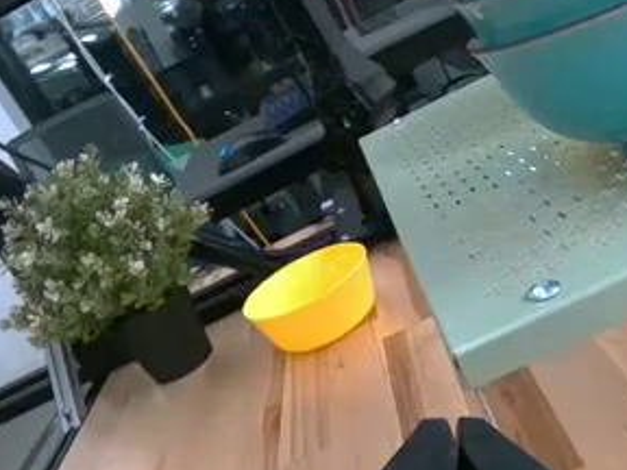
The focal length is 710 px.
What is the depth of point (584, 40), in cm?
18.3
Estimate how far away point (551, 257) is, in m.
0.199
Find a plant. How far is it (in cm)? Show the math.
Location: (101, 227)
Edge pixels: (54, 171), (126, 312)
Apparent size = sqrt((126 - 54)^2 + (312 - 171)^2) = 158 px
Actual size: about 13.9 cm
Distance = focal length * actual size / apparent size = 710 * 13.9 / 158 = 62.5 cm
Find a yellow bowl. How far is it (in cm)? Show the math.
Location: (332, 299)
Edge pixels: (260, 327), (369, 273)
Apparent size = sqrt((369 - 260)^2 + (327 - 273)^2) = 122 px
Actual size: about 10.3 cm
Distance = focal length * actual size / apparent size = 710 * 10.3 / 122 = 59.9 cm
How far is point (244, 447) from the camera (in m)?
0.518
